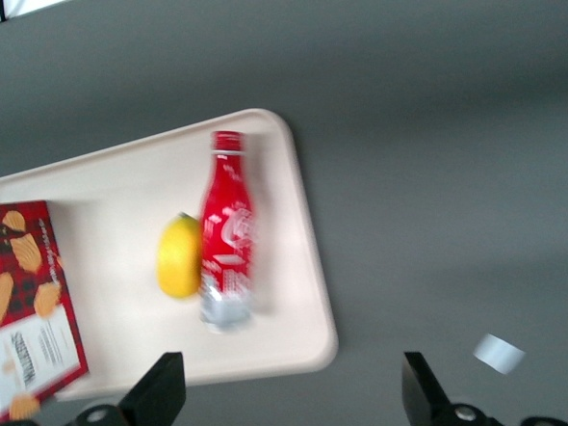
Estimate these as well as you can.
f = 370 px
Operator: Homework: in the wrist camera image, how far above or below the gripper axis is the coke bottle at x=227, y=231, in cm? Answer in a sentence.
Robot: It's 2.9 cm up.
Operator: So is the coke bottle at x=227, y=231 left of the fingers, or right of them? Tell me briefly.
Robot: Going by the photo, left.
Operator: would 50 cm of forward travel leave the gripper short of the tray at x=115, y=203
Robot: No.
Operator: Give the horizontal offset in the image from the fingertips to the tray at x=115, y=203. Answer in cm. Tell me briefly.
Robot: For the tray at x=115, y=203: 20.9 cm to the left.
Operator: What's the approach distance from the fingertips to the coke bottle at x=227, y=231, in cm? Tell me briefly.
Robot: Looks like 19.5 cm.
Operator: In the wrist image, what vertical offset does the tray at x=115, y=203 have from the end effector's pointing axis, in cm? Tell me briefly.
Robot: Looks like 5.1 cm up.
